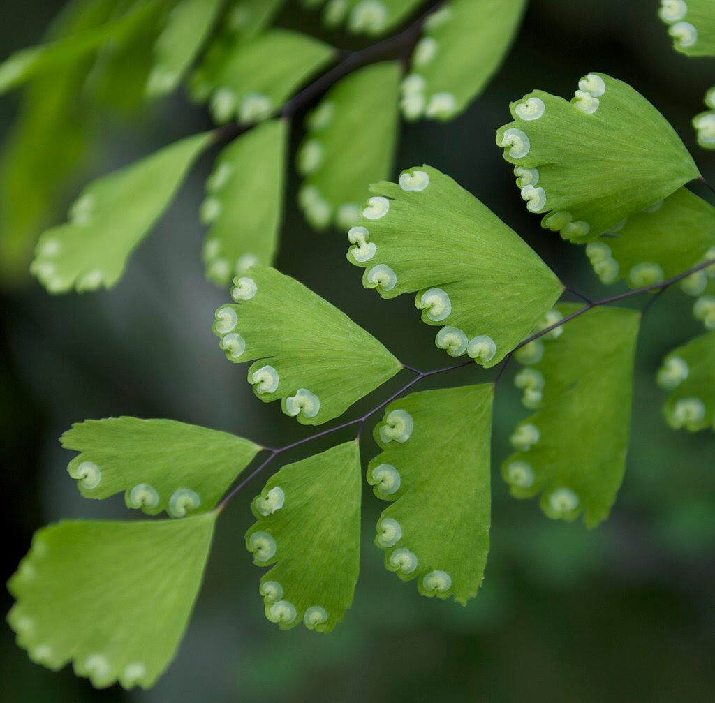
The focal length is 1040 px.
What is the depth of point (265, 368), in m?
0.059
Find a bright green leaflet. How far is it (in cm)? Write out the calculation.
Pixel: (577, 415)
Edge pixels: (556, 516), (600, 308)
Span in the image = √((600 - 556)² + (516 - 308)²) = 213 px
True span ≈ 1.3 cm
Depth = focal length × true span / span in the image = 1040 × 1.3 / 213 = 6.3 cm
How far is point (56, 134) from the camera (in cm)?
9.6
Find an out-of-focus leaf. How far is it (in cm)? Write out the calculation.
Pixel: (113, 220)
Edge pixels: (45, 285), (209, 132)
Span in the image = √((209 - 45)² + (285 - 132)²) = 224 px
True span ≈ 1.7 cm
Depth = focal length × true span / span in the image = 1040 × 1.7 / 224 = 7.9 cm
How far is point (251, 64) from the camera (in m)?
0.081
